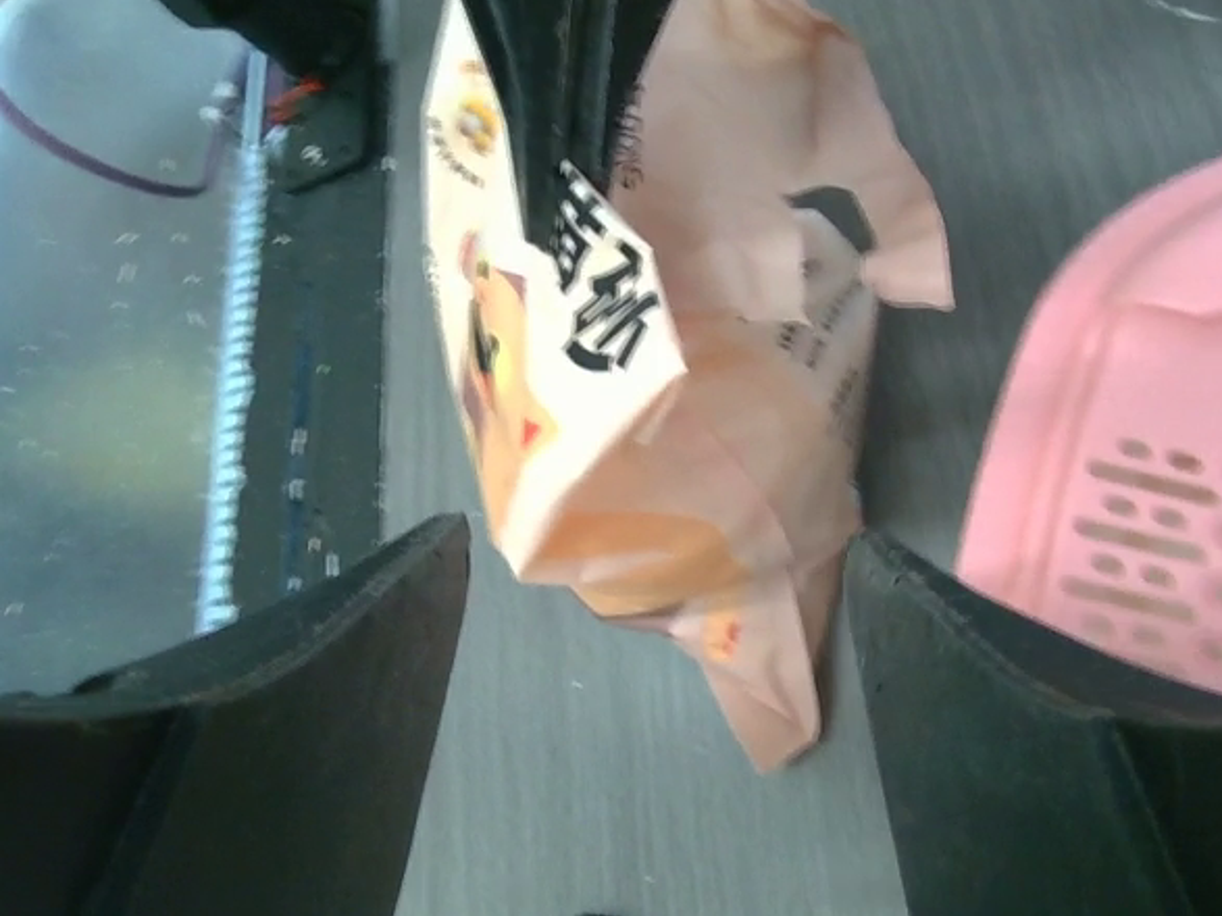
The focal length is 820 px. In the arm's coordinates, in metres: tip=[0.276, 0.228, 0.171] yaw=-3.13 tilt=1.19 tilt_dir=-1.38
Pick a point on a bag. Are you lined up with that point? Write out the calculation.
Bag: pixel (658, 373)
Spot straight below the gripper: (848, 606)
Error right in the picture ≈ 0.002 m
Error up in the picture ≈ 0.030 m
Picture right, in the arm's axes = (cos(yaw), sin(yaw)) = (cos(-3.13), sin(-3.13)) = (-1.000, -0.012)
Picture up, in the arm's axes = (-sin(yaw), cos(yaw)) = (0.012, -1.000)
Move = error right × picture right + error up × picture up = 0.002 × (-1.000, -0.012) + 0.030 × (0.012, -1.000) = (-0.002, -0.030) m
Target = tip + move = (0.276, 0.228) + (-0.002, -0.030) = (0.274, 0.198) m
Length of the move = √((-0.002)² + (-0.030)²) = 0.030 m
Lined up (within 0.02 m)? 0.030 ≥ 0.02, so no
